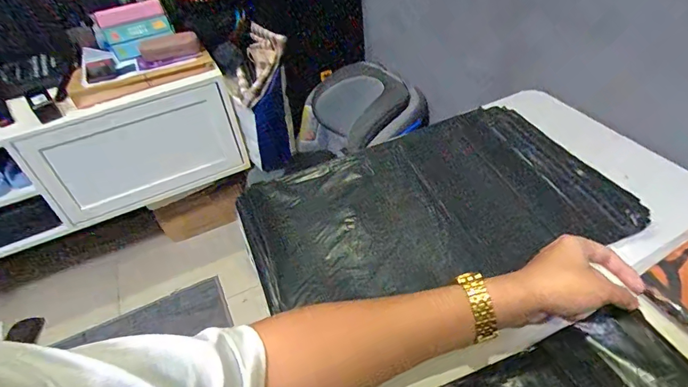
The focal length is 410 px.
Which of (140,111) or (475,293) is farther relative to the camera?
(140,111)

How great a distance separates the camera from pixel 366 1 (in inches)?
47.43

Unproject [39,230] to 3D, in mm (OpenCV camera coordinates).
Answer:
(-919, 112, 1236)

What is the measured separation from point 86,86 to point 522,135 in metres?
1.14

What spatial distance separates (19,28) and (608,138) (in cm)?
157.9

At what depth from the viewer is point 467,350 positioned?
0.42 metres

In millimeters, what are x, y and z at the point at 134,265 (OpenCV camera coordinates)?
(-809, 276, 1582)

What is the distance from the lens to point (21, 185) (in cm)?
113.8

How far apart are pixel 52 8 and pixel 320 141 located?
87.3 cm

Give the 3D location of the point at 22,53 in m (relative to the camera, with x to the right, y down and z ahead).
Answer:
(-1.029, -0.449, 1.313)

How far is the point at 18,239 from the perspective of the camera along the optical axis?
4.019ft

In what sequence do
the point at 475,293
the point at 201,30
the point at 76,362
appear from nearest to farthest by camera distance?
the point at 76,362, the point at 475,293, the point at 201,30

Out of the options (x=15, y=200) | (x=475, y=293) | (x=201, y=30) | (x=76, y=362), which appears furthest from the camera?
(x=201, y=30)

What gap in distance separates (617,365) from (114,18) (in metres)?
1.42

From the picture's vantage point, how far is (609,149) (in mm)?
629

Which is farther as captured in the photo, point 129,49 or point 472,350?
point 129,49

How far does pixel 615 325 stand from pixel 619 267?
65 millimetres

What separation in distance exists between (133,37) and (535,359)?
1.33 meters

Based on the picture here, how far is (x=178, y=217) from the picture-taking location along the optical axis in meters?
1.58

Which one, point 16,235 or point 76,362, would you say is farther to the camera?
point 16,235

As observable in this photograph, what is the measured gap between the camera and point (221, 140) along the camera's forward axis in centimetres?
131.9

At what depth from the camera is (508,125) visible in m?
0.67

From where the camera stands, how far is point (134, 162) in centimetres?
124.8
